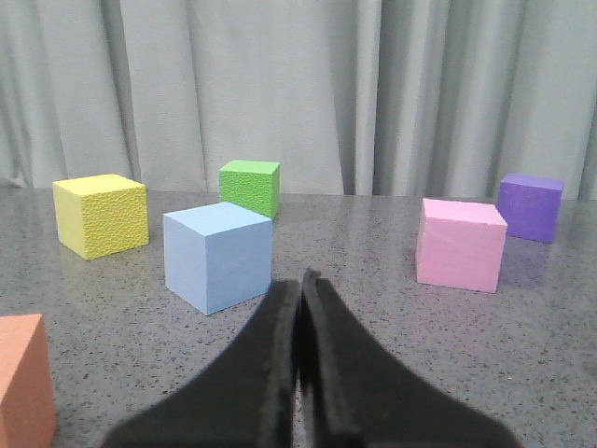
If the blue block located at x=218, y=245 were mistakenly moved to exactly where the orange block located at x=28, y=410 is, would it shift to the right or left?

left

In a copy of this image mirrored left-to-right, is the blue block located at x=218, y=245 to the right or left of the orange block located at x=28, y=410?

left

